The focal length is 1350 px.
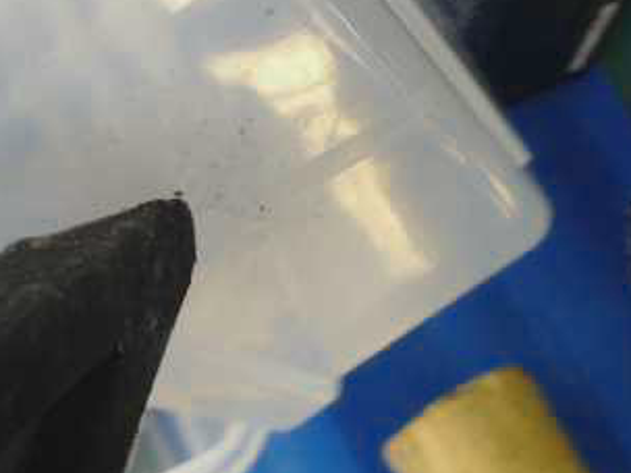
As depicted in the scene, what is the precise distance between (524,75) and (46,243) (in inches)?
11.48

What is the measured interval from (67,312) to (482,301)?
0.927ft

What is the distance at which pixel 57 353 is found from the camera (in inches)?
4.80

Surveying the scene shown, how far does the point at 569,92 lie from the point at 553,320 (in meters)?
0.078

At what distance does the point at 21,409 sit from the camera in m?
0.115

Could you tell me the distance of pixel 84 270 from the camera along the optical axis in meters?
0.127

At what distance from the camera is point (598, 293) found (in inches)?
15.53

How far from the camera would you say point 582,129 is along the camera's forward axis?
16.52 inches

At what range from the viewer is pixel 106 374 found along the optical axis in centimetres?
13.8

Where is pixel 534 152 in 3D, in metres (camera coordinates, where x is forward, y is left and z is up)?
(0.421, -0.069, 0.026)

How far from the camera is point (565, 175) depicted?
41.3 centimetres

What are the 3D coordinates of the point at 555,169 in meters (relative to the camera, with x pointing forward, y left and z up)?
(0.413, -0.074, 0.021)

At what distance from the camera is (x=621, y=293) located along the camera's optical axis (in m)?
0.394

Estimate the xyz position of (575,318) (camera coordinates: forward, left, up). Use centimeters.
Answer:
(39.2, -7.6, -2.4)

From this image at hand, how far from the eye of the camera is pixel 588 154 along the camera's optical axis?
0.416 m
